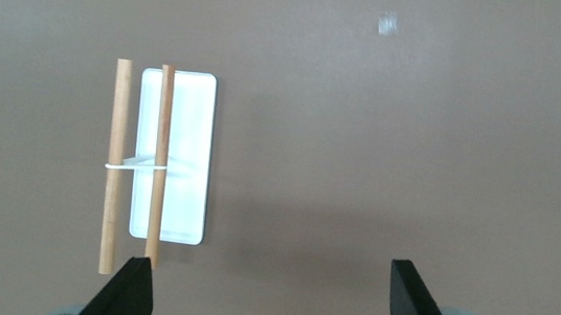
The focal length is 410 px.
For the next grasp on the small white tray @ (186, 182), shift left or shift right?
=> Left.
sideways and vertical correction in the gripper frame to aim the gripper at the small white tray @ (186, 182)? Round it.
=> Left: 15 cm, then down: 7 cm.
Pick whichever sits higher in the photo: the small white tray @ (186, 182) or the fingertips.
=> The small white tray @ (186, 182).
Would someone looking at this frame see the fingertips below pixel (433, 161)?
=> Yes.
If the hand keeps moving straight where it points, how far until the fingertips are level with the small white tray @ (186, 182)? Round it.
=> 40 cm.
